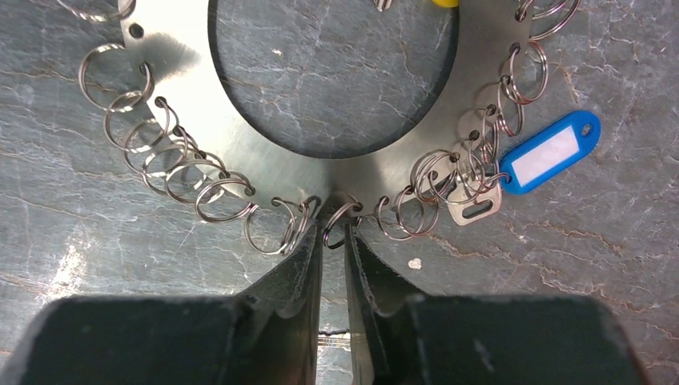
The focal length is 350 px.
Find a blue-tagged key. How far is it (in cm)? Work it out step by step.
Location: (564, 143)
Edges: (502, 182), (599, 121)
Apparent size = √((599 - 502)² + (182 - 121)²) = 115 px
Actual size ≈ 4.9 cm
Distance from the camera = focal length · actual size / apparent size = 350 · 4.9 / 115 = 14.9 cm
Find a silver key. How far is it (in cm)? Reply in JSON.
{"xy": [470, 212], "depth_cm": 15.9}
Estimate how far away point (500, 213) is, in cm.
16.2
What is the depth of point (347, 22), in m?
0.122
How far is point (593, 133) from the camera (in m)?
0.149
